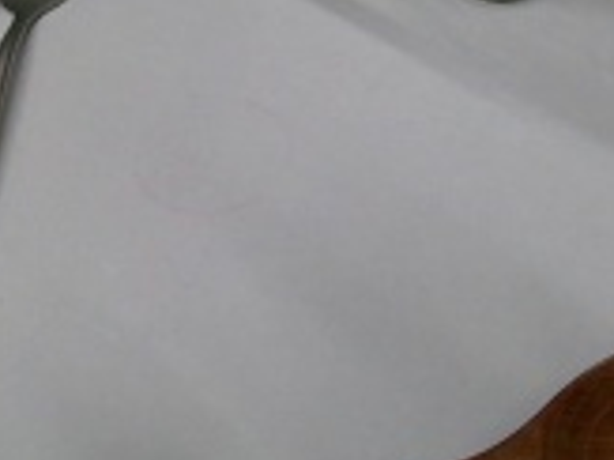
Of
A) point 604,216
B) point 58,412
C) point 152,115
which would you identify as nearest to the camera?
point 58,412

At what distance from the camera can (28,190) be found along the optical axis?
0.20 metres

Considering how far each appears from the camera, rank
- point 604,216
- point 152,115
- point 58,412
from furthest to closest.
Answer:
point 152,115 → point 604,216 → point 58,412

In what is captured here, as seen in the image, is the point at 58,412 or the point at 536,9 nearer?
the point at 58,412

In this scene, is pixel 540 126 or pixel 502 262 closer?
pixel 502 262

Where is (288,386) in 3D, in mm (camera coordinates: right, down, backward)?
(-4, 30, -161)

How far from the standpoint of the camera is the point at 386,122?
8.05 inches

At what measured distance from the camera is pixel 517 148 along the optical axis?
0.644ft

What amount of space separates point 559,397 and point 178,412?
0.07 metres

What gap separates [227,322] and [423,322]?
4.0cm

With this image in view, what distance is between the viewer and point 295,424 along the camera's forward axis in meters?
0.16

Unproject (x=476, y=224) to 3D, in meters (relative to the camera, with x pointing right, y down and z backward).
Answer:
(0.037, -0.001, -0.183)

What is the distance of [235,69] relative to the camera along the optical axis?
0.22 m

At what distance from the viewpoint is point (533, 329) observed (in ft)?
0.55

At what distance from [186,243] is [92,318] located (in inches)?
1.07

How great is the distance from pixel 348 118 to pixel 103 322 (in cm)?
7.9

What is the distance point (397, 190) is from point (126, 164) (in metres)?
0.07

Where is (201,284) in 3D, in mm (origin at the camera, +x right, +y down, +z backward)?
(-23, 12, -177)

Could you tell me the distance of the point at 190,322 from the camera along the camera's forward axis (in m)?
0.17

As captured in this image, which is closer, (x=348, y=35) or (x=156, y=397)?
(x=156, y=397)

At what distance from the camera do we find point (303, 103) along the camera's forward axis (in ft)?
0.69

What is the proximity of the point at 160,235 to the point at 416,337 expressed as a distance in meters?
0.06

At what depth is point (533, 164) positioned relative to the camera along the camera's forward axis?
19.3cm
